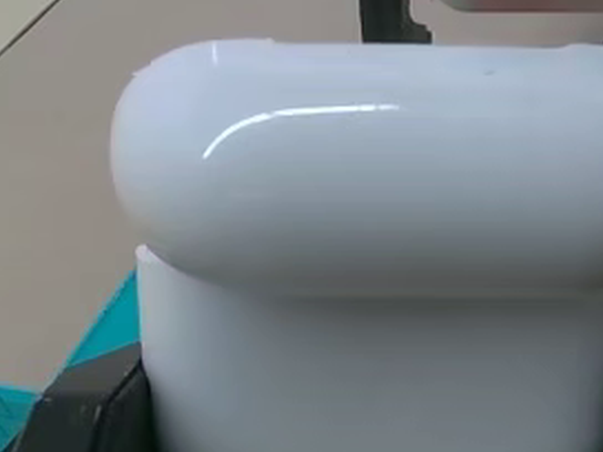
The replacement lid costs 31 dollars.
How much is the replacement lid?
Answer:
31 dollars
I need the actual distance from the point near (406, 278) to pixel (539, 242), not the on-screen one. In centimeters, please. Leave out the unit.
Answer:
1.1
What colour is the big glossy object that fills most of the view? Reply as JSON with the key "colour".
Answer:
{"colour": "white"}
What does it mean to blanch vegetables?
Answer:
Boil them briefly, then cool them in ice water.
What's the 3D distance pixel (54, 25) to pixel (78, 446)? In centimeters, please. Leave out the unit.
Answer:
41.5
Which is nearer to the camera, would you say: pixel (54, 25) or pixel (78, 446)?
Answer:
pixel (78, 446)
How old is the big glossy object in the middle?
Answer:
The photo can't show how old it is.
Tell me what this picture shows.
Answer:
A close-up of a large, glossy white object with a rounded top part, in front of a beige surface, with something teal and something black at the lower left.
